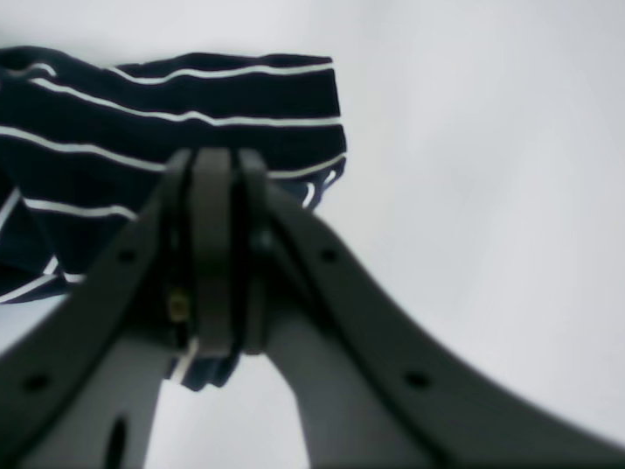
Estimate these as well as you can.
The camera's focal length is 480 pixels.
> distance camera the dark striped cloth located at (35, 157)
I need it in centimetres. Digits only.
20
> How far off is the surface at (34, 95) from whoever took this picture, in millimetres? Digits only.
200
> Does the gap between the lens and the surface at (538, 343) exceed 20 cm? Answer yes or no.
yes
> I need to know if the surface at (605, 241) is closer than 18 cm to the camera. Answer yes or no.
no
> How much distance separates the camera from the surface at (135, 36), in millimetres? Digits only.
255
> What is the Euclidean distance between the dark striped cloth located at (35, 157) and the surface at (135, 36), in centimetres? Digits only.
10
